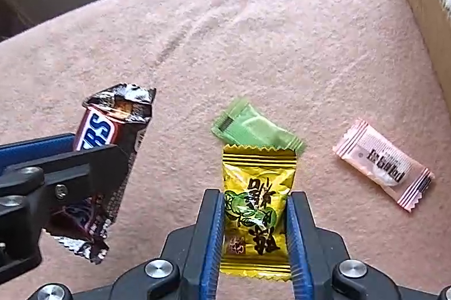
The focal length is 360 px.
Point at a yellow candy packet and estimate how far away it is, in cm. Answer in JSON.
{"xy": [256, 209], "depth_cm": 11.7}
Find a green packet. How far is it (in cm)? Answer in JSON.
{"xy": [254, 132], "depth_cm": 18.0}
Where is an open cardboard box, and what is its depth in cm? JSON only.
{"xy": [438, 18], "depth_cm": 13.9}
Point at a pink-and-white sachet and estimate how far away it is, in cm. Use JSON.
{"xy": [383, 164], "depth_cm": 15.9}
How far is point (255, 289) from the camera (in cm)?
14.8
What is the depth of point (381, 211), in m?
0.151
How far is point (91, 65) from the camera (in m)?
0.230
